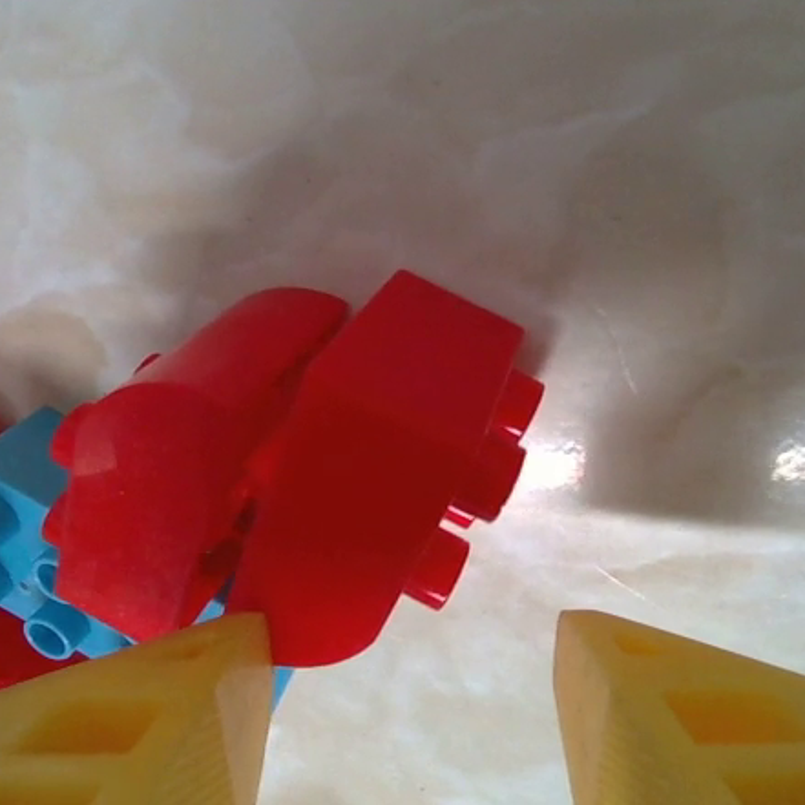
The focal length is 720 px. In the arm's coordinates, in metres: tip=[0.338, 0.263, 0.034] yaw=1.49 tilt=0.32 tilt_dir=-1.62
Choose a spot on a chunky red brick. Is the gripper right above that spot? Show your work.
Chunky red brick: at (384, 477)
Spot straight below the gripper: (464, 528)
Error right in the image ≈ -0.002 m
Error up in the image ≈ 0.029 m
Image right, in the arm's axes = (cos(yaw), sin(yaw)) = (cos(1.49), sin(1.49)) = (0.081, 0.997)
Image up, in the arm's axes = (-sin(yaw), cos(yaw)) = (-0.997, 0.081)
Move = error right * image right + error up * image up = -0.002 * (0.081, 0.997) + 0.029 * (-0.997, 0.081) = (-0.029, 0.000) m
New position = tip + move = (0.338, 0.263) + (-0.029, 0.000) = (0.309, 0.263) m
Distance to move = sqrt((-0.029)^2 + 0.000^2) = 0.029 m
Lined up (within 0.02 m)? 0.029 >= 0.02, so no
